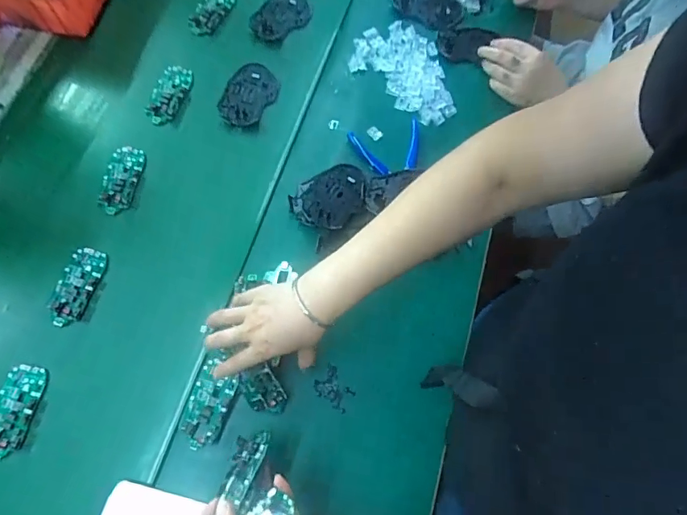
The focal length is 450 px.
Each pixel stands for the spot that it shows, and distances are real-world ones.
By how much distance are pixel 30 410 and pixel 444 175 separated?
516mm

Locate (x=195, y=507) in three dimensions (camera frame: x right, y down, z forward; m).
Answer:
(-0.159, 0.269, 0.486)

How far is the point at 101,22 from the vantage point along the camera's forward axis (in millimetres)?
712

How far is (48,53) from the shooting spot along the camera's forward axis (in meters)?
0.689

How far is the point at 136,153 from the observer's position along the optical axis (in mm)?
627

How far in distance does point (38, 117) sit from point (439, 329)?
631 millimetres

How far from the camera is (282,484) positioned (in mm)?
426

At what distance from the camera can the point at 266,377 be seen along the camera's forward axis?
1.659 ft

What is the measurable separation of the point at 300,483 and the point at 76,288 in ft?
1.176

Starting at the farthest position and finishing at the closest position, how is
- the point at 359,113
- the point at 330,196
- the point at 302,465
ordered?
the point at 359,113
the point at 330,196
the point at 302,465

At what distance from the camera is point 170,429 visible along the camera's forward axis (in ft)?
1.760

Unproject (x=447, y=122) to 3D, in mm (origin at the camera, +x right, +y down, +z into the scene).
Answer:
(154, -200, 674)

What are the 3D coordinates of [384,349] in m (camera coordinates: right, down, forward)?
(0.053, 0.118, 0.580)

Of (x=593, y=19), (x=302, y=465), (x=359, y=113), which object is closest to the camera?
(x=302, y=465)

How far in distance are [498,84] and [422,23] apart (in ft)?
0.533

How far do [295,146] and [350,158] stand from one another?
8.2cm

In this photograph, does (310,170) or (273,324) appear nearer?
(273,324)

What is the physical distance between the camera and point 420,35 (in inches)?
28.27

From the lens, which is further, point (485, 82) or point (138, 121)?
point (485, 82)

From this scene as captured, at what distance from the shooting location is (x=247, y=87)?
26.76 inches

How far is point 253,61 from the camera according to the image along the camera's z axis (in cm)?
69.7

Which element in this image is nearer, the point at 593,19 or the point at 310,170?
the point at 310,170

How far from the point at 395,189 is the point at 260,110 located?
9.20 inches
